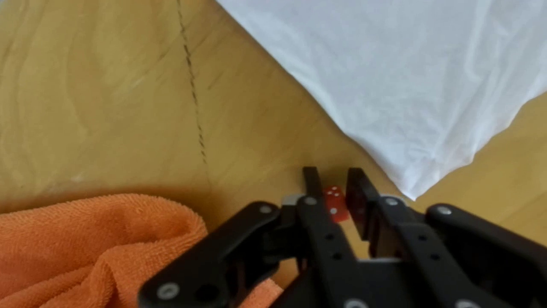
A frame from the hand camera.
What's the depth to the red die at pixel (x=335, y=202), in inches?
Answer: Roughly 6.7 in
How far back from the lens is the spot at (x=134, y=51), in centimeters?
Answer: Roughly 15.1 cm
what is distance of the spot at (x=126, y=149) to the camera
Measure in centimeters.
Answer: Roughly 17.0 cm
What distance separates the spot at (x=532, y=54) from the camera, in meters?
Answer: Roughly 0.147 m
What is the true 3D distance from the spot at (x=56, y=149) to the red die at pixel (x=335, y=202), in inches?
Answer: Roughly 6.0 in
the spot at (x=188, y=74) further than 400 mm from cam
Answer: No
